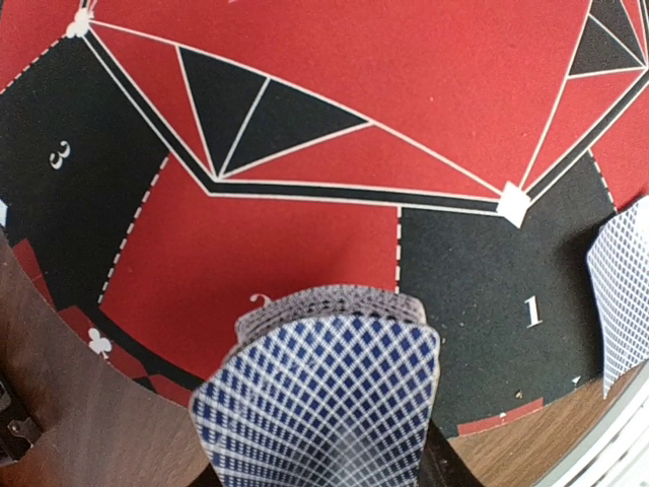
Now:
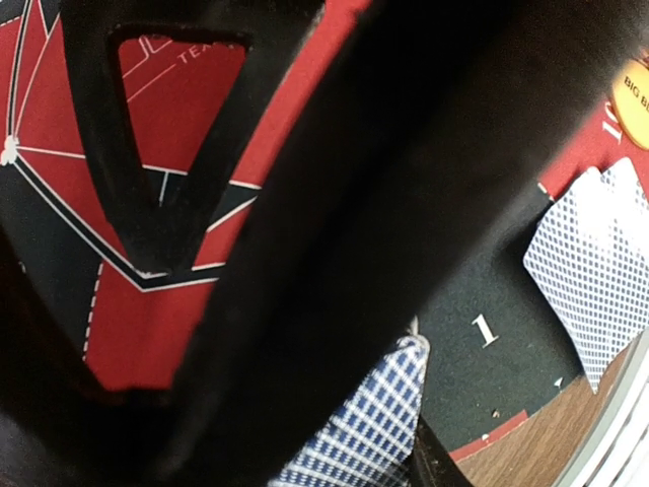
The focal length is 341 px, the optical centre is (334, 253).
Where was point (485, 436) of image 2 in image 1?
[502, 414]
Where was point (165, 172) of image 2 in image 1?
[267, 78]
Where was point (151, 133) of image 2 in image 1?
[259, 35]
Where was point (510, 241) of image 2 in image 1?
[574, 236]
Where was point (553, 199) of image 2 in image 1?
[616, 210]
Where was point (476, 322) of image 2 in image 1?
[528, 302]
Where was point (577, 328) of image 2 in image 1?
[608, 333]
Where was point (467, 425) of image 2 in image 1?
[492, 400]
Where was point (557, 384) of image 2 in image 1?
[574, 381]
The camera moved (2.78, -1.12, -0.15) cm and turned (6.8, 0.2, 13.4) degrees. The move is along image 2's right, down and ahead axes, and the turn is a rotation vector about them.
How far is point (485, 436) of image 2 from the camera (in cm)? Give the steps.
Match in image 1: (502, 414)
Lens distortion: too large to triangulate
Depth ≈ 12.7 cm
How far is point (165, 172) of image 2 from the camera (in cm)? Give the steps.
Match in image 1: (267, 78)
Lens distortion: too large to triangulate
Depth ≈ 11.7 cm
